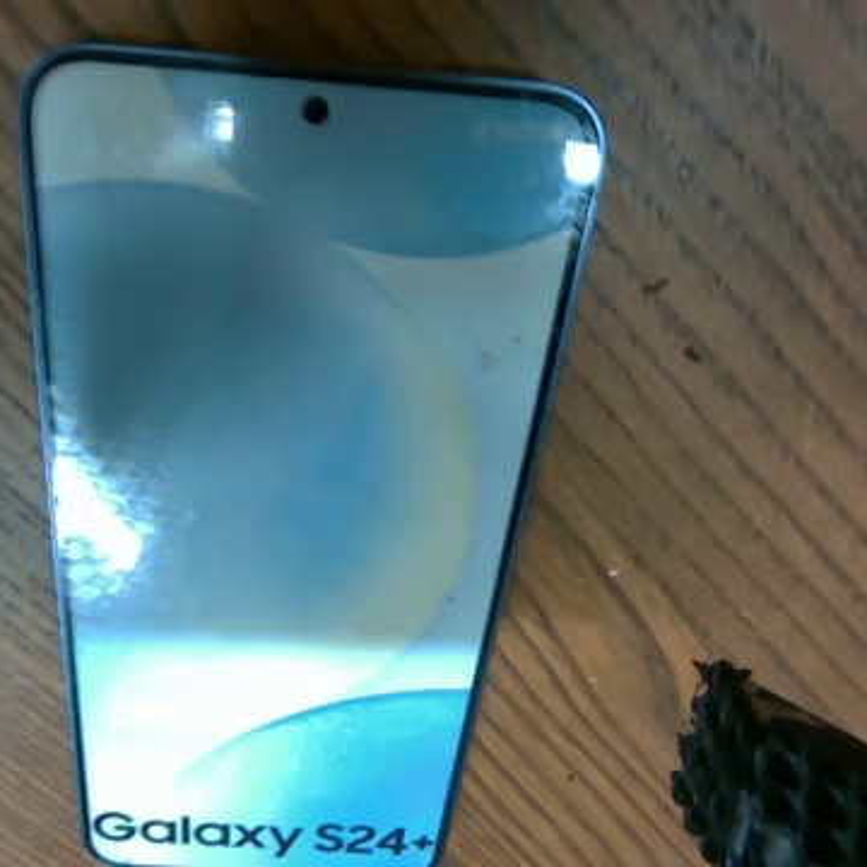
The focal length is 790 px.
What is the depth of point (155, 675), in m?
0.14
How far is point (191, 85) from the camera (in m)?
0.10
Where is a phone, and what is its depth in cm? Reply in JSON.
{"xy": [309, 229], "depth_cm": 10.6}
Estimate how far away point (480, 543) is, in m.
0.13
